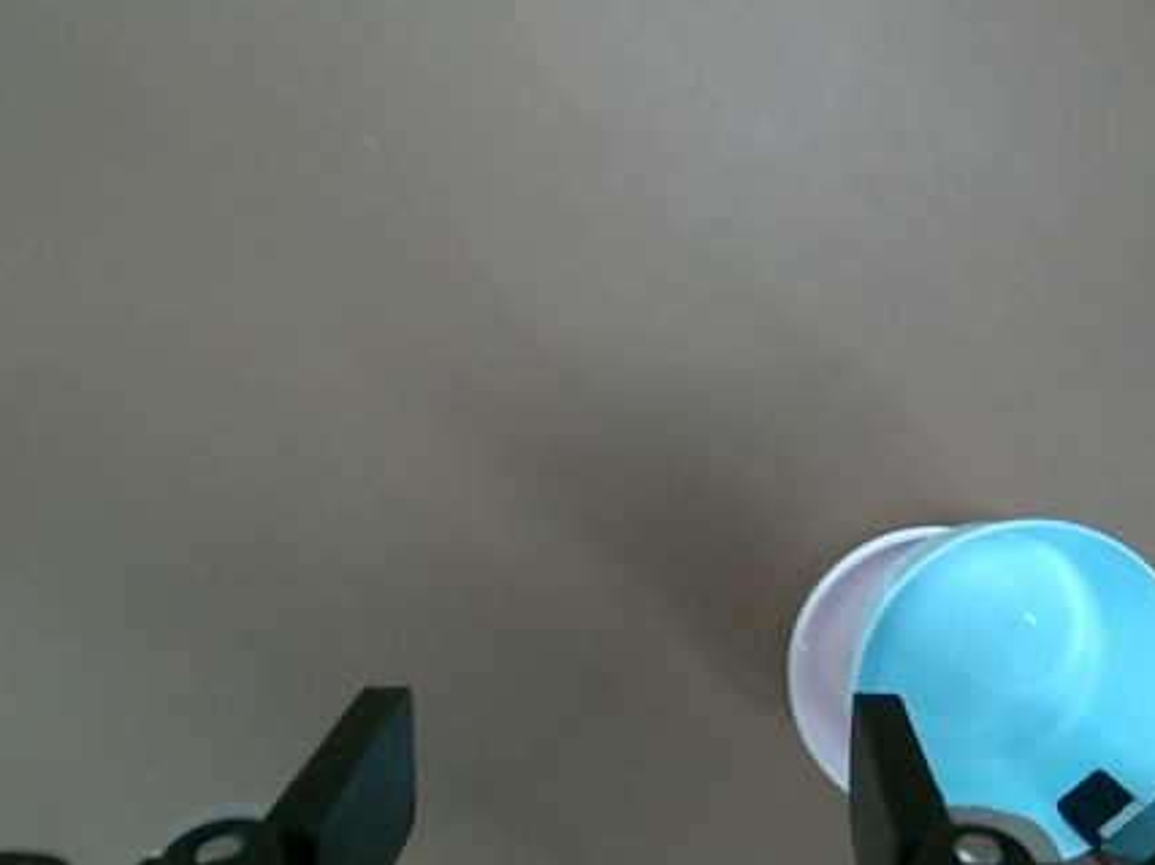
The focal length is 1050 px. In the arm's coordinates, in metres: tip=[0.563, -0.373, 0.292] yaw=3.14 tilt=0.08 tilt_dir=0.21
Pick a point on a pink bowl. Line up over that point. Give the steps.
Pink bowl: pixel (839, 635)
Spot straight below the gripper: (728, 408)
Gap right in the image ≈ 0.046 m
Gap up in the image ≈ -0.094 m
Image right, in the arm's axes = (cos(yaw), sin(yaw)) = (cos(3.14), sin(3.14)) = (-1.000, 0.002)
Image up, in the arm's axes = (-sin(yaw), cos(yaw)) = (-0.002, -1.000)
Move = gap right * image right + gap up * image up = 0.046 * (-1.000, 0.002) + (-0.094) * (-0.002, -1.000) = (-0.046, 0.094) m
Target = tip + move = (0.563, -0.373) + (-0.046, 0.094) = (0.517, -0.279) m
Length of the move = sqrt((-0.046)^2 + 0.094^2) = 0.105 m
Lined up before moving (within 0.02 m)? 0.105 >= 0.02, so no
